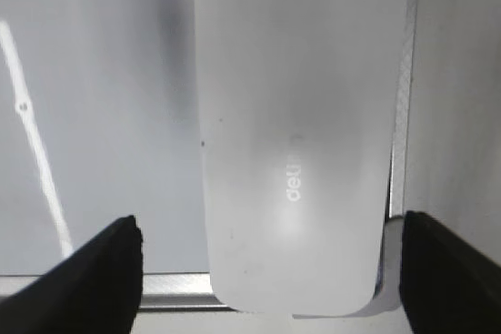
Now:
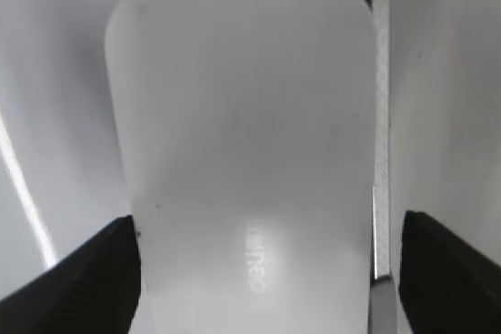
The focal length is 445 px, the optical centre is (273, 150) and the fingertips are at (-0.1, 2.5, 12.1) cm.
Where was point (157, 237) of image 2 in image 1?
[217, 147]
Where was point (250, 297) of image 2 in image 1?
[285, 209]
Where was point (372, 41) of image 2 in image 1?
out of view
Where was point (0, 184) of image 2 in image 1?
[77, 109]
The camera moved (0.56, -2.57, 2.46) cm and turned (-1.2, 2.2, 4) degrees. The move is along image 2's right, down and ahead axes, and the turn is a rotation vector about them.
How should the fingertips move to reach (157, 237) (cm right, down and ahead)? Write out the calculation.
Same point in image 1: (217, 147)
Lens distortion: small
Without the rotation = (217, 147) rotated by (1.2, -2.2, -4) degrees = (199, 142)
Parallax in y = 142 - 237 = -95 px
Pixels from centre = 142 - 150 = -8 px
Depth = (focal length * move down - pixels from centre * move ahead) / parallax = (445 * (-2.57) - (-8) * 2.46) / (-95) = (-1143.65 - (-19.68)) / (-95) = -1123.97 / (-95) = 11.8 cm
Right of the camera = (x - centre x) * depth / focal length = (157 - 273) * 11.8 / 445 = -3.1 cm
Down from the camera = (y - centre y) * depth / focal length = (237 - 150) * 11.8 / 445 = 2.3 cm
Offset = (right, down, depth) - fingertips = (-3.1, 2.3, 11.8) - (-0.1, 2.5, 12.1) = (-3.0, -0.2, -0.3) cm
Would the fingertips close on that exact spot? maybe
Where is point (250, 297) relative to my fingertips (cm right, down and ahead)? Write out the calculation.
Same point in image 1: (285, 209)
Lens distortion: small
Without the rotation = (285, 209) rotated by (1.2, -2.2, -4) degrees = (272, 199)
Parallax in y = 199 - 297 = -98 px
Pixels from centre = 199 - 150 = 49 px
Depth = (focal length * move down - pixels from centre * move ahead) / parallax = (445 * (-2.57) - 49 * 2.46) / (-98) = (-1143.65 - 120.54) / (-98) = -1264.19 / (-98) = 12.9 cm
Right of the camera = (x - centre x) * depth / focal length = (250 - 273) * 12.9 / 445 = -0.7 cm
Down from the camera = (y - centre y) * depth / focal length = (297 - 150) * 12.9 / 445 = 4.3 cm
Offset = (right, down, depth) - fingertips = (-0.7, 4.3, 12.9) - (-0.1, 2.5, 12.1) = (-0.6, 1.8, 0.8) cm
Would the fingertips close on that exact spot? no
